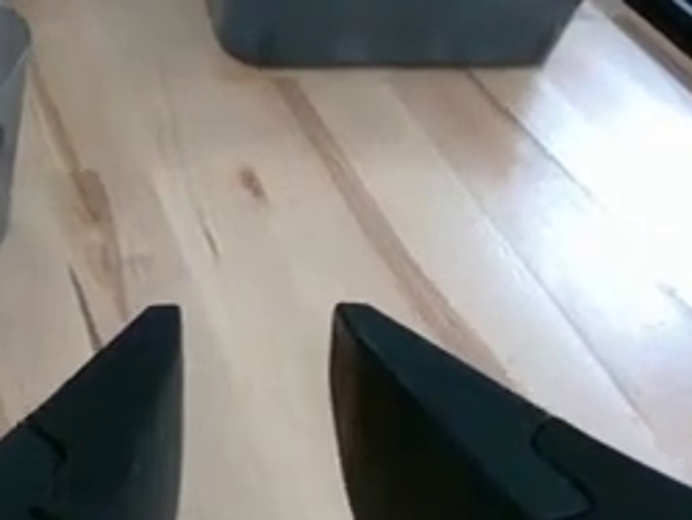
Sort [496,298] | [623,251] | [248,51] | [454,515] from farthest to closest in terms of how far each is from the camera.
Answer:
1. [248,51]
2. [623,251]
3. [496,298]
4. [454,515]

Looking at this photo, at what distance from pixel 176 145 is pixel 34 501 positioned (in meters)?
0.33

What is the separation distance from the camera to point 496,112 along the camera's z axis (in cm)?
44.8

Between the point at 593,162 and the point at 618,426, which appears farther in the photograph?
the point at 593,162

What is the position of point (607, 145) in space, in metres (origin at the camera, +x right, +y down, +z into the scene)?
(0.120, -0.054, 0.449)

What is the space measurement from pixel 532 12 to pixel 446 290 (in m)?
0.17

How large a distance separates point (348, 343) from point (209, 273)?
233 millimetres

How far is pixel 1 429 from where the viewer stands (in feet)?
0.89

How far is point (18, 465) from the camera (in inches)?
2.59

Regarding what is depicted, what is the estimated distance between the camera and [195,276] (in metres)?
0.33

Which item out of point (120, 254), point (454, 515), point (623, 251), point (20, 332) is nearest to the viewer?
point (454, 515)

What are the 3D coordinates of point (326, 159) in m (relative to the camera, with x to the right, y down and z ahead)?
(-0.010, -0.044, 0.396)

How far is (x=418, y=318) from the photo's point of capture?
1.132 ft

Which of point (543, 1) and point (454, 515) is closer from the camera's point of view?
point (454, 515)

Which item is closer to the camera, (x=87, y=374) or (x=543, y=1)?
(x=87, y=374)

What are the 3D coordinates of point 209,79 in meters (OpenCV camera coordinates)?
(-0.065, -0.085, 0.418)

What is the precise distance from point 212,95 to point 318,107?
5.0cm

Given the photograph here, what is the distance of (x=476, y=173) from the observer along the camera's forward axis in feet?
1.35

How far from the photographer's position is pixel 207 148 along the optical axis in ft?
1.26

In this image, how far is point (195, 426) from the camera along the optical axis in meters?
0.29

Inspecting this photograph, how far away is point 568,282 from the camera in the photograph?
1.236 ft
